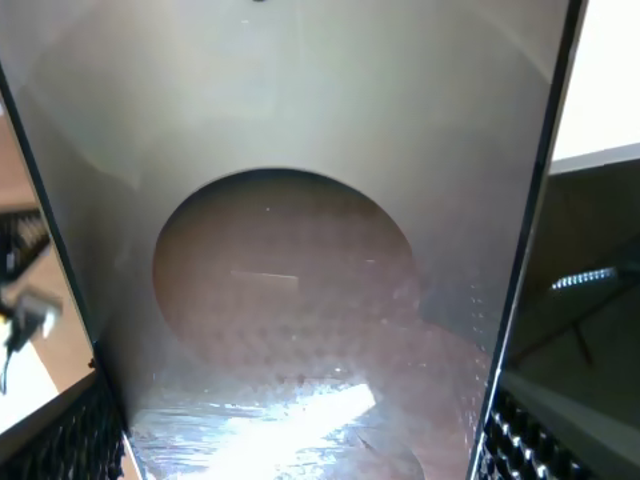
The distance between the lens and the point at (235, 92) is 0.065 m.
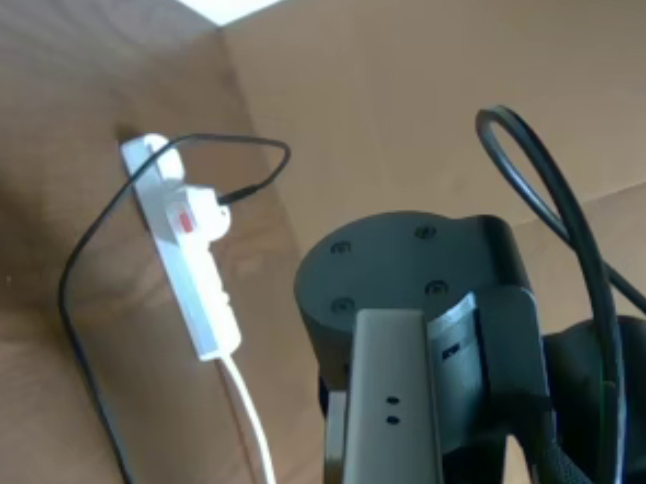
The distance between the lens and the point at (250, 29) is 1.072 m.
